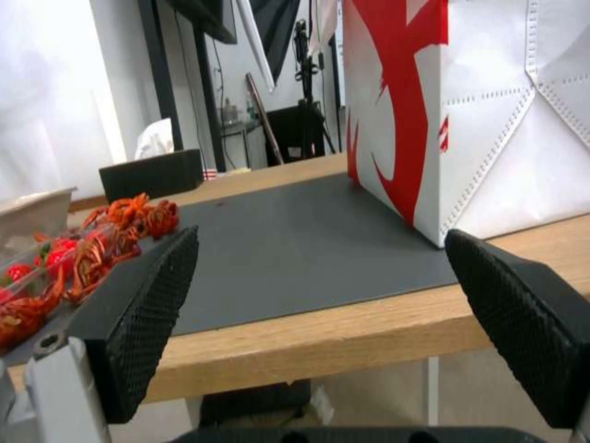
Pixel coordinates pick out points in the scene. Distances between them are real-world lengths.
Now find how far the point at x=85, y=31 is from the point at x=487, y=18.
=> About 0.910 metres.
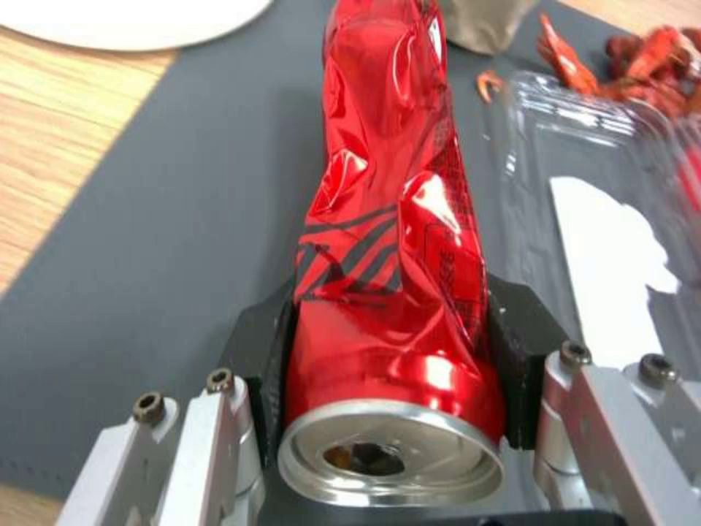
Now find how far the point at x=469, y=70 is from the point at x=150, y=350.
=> About 0.236 metres.
